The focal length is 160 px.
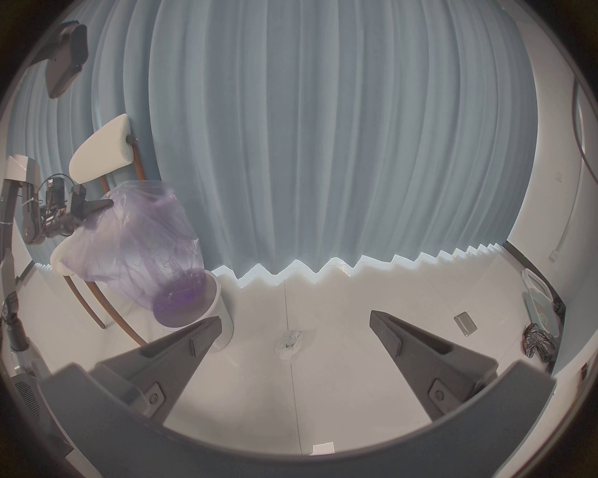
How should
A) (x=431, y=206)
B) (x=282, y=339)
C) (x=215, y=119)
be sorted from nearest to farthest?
(x=215, y=119), (x=282, y=339), (x=431, y=206)

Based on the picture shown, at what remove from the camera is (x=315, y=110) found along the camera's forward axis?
1.412 ft

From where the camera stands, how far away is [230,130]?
1.470ft

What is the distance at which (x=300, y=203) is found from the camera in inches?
25.05

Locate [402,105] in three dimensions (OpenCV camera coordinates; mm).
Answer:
(372, -474, 403)

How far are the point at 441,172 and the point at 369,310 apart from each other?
70.3 cm

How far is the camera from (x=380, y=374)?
396 mm

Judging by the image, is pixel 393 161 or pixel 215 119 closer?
pixel 215 119

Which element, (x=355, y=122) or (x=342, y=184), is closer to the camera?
(x=355, y=122)

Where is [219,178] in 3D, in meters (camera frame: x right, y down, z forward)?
(-0.262, -0.205, 0.491)

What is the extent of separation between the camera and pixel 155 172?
1.589ft

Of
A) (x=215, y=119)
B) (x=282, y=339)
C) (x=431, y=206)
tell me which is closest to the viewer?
(x=215, y=119)

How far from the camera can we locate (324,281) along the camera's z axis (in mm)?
759

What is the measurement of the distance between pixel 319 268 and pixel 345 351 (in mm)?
379

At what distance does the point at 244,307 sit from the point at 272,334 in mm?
176

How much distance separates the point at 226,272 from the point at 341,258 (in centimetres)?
60.7

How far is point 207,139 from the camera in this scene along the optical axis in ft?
1.324

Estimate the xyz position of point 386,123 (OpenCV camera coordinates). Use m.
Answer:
(0.303, -0.399, 0.435)

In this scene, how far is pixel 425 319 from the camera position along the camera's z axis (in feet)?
1.768

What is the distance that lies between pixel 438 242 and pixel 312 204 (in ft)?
2.711

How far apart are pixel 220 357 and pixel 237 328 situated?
0.418 ft

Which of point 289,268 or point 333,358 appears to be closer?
point 333,358

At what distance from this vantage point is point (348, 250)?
77.1 centimetres
